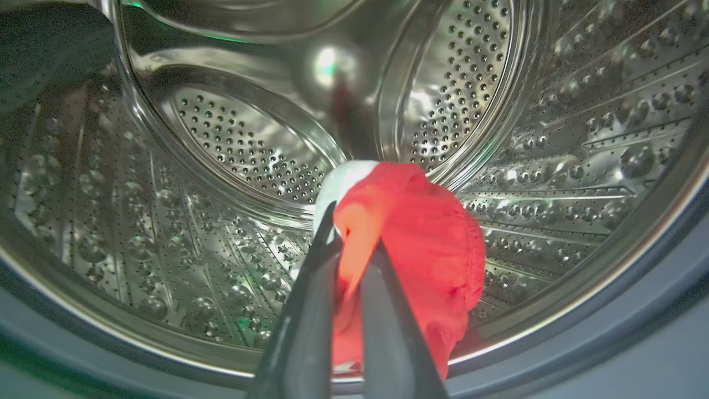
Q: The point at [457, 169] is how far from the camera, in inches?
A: 17.3 in
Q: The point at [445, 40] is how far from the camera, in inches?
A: 14.7 in
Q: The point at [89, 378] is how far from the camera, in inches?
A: 5.1 in
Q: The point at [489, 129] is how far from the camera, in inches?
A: 15.9 in
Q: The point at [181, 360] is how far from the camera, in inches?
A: 6.8 in
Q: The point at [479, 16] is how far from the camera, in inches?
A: 14.1 in
